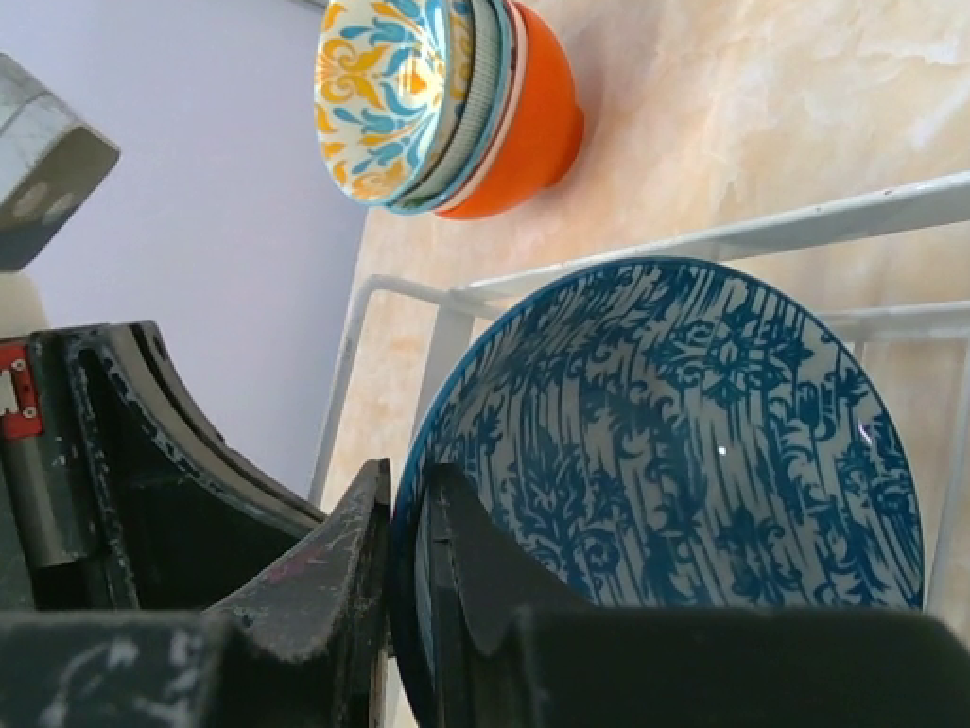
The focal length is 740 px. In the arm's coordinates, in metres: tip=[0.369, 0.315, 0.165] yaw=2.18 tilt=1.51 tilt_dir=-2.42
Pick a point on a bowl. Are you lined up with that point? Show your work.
Bowl: at (681, 437)
Spot straight below the gripper: (691, 546)
Gap right in the image: about 0.009 m
Gap up in the image: about 0.024 m
Image right, in the arm's axes = (cos(yaw), sin(yaw)) = (cos(2.18), sin(2.18)) = (-0.572, 0.820)
Image up, in the arm's axes = (-sin(yaw), cos(yaw)) = (-0.820, -0.572)
Move = gap right * image right + gap up * image up = 0.009 * (-0.572, 0.820) + 0.024 * (-0.820, -0.572) = (-0.025, -0.006) m
Target = tip + move = (0.369, 0.315) + (-0.025, -0.006) = (0.344, 0.309) m
Length of the move = sqrt((-0.025)^2 + (-0.006)^2) = 0.026 m
Lined up (within 0.02 m)? 0.026 >= 0.02, so no
